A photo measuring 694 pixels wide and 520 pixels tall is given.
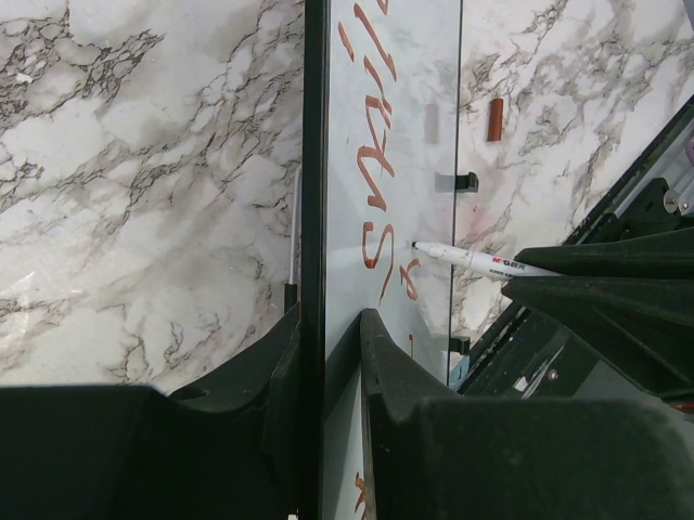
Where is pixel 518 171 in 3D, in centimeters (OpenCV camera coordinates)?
(17.5, -9.7, 43.8)

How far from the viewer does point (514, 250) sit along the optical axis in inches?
17.44

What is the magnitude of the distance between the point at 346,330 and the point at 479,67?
14.75 inches

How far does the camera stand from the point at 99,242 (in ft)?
0.955

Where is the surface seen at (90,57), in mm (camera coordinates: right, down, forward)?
(-174, -139, 281)

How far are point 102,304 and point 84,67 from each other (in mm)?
160

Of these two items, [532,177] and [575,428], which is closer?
[575,428]

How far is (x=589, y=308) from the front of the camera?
0.182 metres

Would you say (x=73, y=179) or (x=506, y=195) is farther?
(x=506, y=195)

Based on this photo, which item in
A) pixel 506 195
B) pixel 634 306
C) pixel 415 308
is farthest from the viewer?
pixel 506 195

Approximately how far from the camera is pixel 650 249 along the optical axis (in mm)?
164

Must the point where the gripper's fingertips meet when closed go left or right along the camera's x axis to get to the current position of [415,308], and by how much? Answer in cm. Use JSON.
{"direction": "right", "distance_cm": 4.2}

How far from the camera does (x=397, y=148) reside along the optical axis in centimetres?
17.8

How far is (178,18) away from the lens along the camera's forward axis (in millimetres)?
300

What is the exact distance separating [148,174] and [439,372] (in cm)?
26.3

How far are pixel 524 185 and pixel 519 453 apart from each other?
0.455 metres

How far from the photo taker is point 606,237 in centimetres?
49.6

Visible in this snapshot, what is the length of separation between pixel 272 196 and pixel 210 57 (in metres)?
0.110

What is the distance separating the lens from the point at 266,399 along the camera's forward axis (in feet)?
0.263

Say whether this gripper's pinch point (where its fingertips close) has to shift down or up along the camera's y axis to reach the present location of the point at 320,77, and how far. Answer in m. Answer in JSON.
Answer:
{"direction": "up", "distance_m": 0.067}

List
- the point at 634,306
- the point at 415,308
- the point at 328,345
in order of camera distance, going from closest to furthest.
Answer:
1. the point at 328,345
2. the point at 634,306
3. the point at 415,308

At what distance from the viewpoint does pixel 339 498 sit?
129 millimetres

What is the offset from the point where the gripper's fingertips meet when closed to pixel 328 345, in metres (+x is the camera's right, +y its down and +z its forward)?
(0.001, 0.003, -0.036)

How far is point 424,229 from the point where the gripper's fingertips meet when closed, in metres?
0.114

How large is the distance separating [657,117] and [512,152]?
24.2cm

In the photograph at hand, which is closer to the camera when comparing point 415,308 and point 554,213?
point 415,308

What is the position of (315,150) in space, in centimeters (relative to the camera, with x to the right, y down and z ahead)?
(-0.9, -2.9, 10.8)
